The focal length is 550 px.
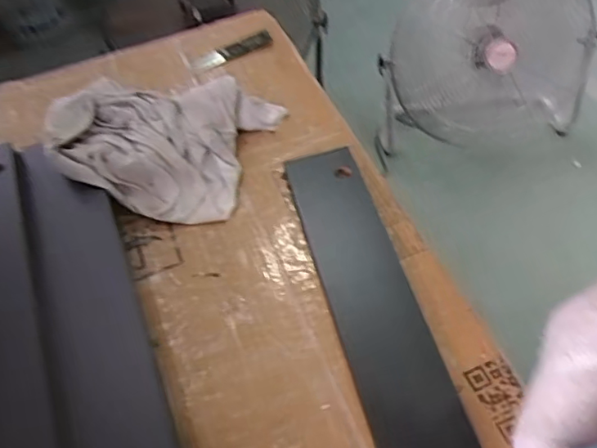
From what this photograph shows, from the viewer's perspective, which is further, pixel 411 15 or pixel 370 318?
pixel 411 15

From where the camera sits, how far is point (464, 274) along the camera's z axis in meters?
1.508

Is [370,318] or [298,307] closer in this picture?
[298,307]

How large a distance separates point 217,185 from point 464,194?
3.781 feet

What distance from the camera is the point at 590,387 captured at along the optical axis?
7.02 inches

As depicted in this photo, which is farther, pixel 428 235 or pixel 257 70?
pixel 428 235

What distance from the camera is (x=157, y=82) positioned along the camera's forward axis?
608mm

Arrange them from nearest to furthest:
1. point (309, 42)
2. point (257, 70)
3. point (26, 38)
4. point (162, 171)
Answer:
point (162, 171), point (257, 70), point (309, 42), point (26, 38)

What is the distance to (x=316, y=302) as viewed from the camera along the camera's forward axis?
42.1 centimetres

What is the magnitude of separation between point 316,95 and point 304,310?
0.788 ft

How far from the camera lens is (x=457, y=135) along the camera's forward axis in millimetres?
1480

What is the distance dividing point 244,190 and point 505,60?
104.0cm

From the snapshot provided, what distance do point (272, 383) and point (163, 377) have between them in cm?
7.8

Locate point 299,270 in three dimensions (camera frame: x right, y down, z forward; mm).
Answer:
(1, 36, 433)

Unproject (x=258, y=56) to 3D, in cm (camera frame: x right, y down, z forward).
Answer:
(-4.4, -18.0, 59.6)

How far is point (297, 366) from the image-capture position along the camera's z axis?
396 mm

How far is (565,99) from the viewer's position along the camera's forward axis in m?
1.441

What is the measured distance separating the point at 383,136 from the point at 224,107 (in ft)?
3.546

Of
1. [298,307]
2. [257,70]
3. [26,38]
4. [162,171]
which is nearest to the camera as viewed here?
[298,307]

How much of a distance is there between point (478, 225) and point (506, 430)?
4.009ft

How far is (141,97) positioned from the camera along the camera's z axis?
473 millimetres

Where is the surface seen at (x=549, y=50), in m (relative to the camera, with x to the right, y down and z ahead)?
(0.629, -0.435, 1.386)

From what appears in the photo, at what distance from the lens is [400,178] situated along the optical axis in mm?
1525
